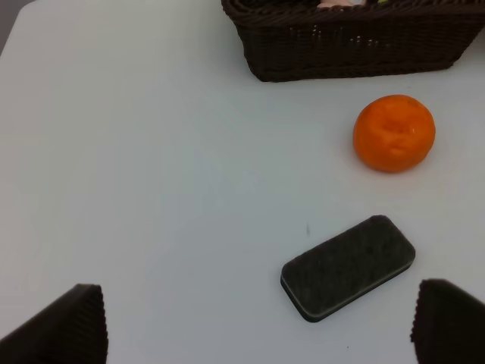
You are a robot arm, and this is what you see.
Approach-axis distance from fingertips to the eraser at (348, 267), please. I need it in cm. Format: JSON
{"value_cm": 22.0}
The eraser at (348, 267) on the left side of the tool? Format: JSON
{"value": false}
